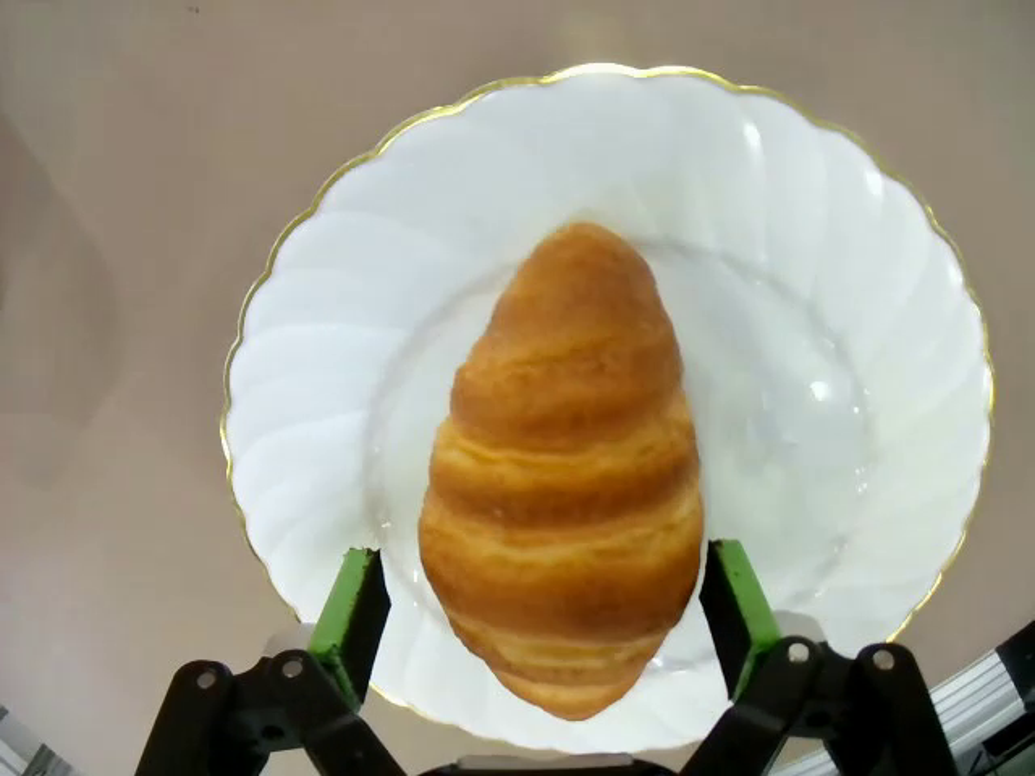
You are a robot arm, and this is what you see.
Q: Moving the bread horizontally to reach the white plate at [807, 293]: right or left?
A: right
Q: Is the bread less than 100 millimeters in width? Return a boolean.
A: True
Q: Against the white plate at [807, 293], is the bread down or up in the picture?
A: down
